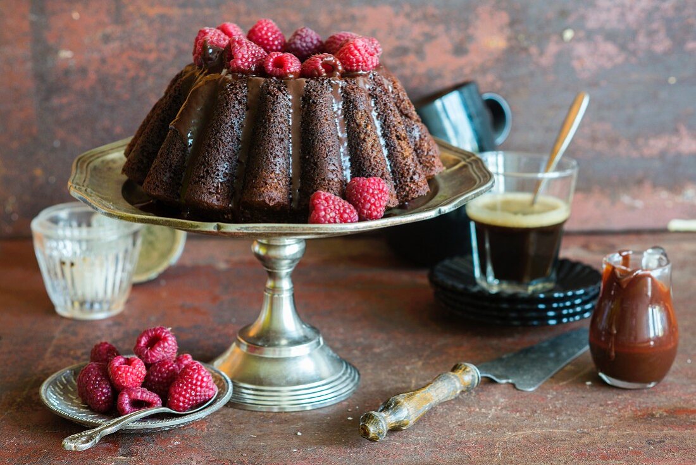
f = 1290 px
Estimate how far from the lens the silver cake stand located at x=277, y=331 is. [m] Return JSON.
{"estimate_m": 0.746}
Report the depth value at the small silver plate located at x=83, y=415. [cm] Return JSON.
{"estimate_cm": 68.2}
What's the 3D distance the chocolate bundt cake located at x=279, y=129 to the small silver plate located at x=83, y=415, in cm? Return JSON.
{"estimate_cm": 18.5}
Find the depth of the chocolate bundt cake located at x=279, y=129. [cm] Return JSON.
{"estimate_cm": 69.6}
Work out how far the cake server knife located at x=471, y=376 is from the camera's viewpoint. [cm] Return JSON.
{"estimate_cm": 72.8}
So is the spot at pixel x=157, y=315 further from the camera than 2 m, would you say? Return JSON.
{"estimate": false}
